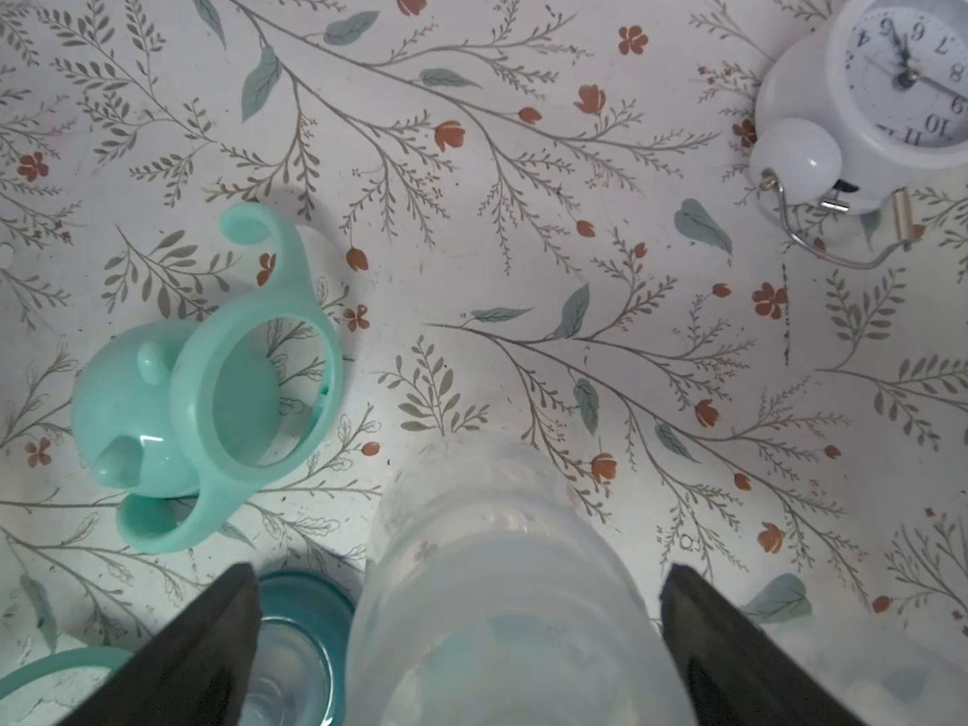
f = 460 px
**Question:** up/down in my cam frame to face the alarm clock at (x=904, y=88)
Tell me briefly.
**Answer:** Up in the wrist-cam view.

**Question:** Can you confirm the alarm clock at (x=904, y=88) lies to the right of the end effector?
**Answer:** Yes.

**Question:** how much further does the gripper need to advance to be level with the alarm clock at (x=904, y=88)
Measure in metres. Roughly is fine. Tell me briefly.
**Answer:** Still 0.16 meters.

